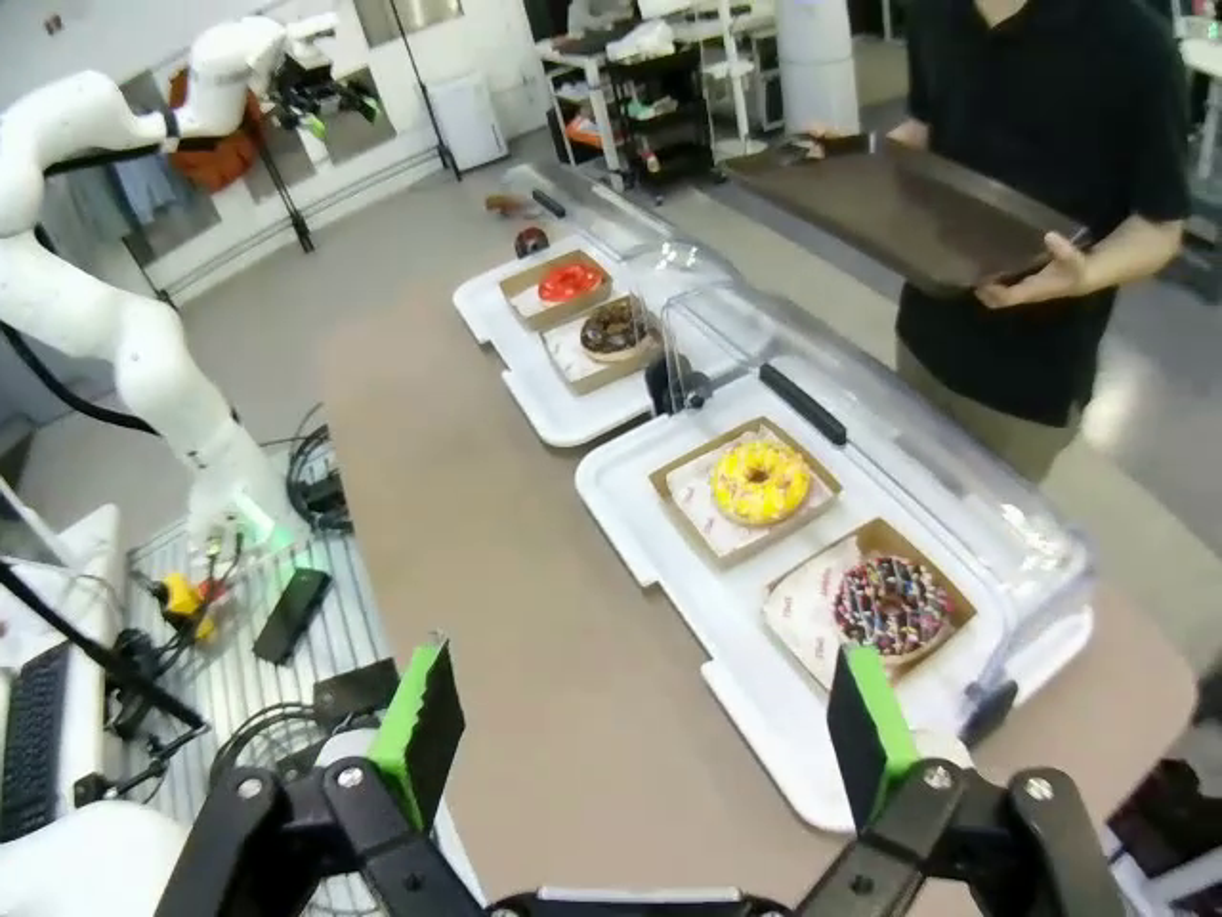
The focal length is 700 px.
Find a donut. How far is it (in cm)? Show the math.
Position in the image: (760, 478)
Edge pixels: (711, 482), (810, 482)
Apparent size = 810 - 711 = 99 px
Physical size: about 9.5 cm
Distance from the camera = focal length * physical size / apparent size = 700 * 9.5 / 99 = 67.2 cm
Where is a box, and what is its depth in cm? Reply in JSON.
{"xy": [760, 535], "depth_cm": 63.4}
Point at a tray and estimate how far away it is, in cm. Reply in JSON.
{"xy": [884, 214], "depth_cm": 67.7}
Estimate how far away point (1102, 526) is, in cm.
150.7
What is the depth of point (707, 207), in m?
3.009
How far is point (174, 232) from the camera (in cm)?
335.7
